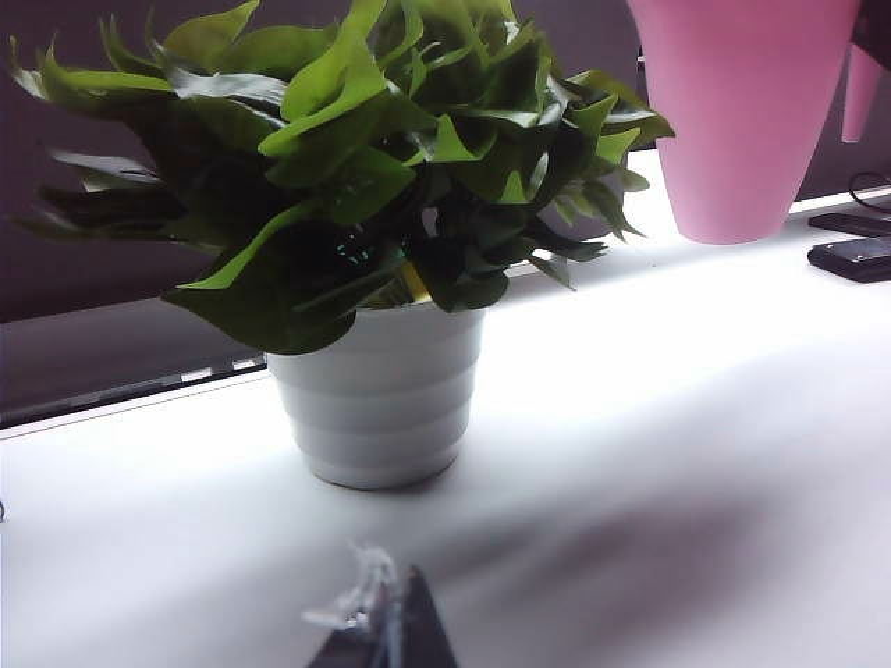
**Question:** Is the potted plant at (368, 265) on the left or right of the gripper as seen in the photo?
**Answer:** left

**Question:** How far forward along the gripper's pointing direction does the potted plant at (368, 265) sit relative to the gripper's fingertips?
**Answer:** 0.199 m

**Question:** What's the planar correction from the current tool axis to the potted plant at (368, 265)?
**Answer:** left by 0.033 m, down by 0.030 m

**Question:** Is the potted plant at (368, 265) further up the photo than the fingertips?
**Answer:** yes

